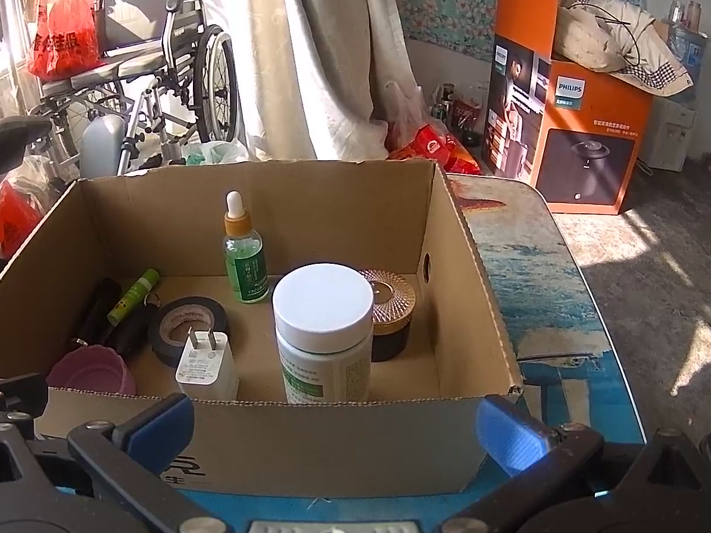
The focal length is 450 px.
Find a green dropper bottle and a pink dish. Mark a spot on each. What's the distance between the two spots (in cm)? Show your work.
Green dropper bottle: at (245, 258), depth: about 35.9 cm
Pink dish: at (93, 374), depth: about 31.9 cm
Gap in the image plane: about 15.4 cm
Depth gap = 35.9 - 31.9 = 4.0 cm
Total distance = sqrt(gap in the image plane^2 + depth gap^2) = sqrt(15.4^2 + 4.0^2) = 15.9 cm
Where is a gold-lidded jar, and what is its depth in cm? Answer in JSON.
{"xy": [390, 312], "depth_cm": 31.5}
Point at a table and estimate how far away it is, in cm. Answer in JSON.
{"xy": [554, 300], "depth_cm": 39.0}
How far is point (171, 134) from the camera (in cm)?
131.7
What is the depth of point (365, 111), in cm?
139.0
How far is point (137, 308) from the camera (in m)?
0.377
